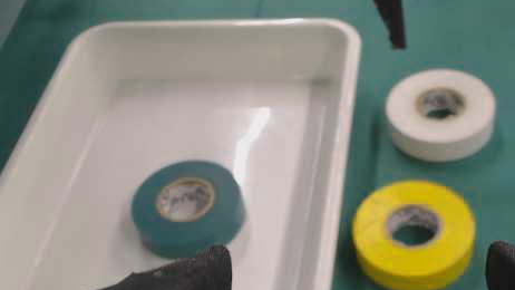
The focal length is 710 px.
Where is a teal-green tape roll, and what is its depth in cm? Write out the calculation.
Position in the image: (186, 209)
Opposite edges: (138, 226), (238, 190)
Apparent span = √((238 - 138)² + (226 - 190)²) = 106 px
Physical span ≈ 6.7 cm
Depth = focal length · physical span / apparent span = 710 · 6.7 / 106 = 44.9 cm
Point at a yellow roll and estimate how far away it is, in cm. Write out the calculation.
Position in the image: (421, 268)
Opposite edges: (353, 237), (475, 237)
Apparent span = 475 - 353 = 122 px
Physical span ≈ 7.3 cm
Depth = focal length · physical span / apparent span = 710 · 7.3 / 122 = 42.5 cm
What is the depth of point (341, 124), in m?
0.461
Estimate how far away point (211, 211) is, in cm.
45.1
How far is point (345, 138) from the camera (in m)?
0.453
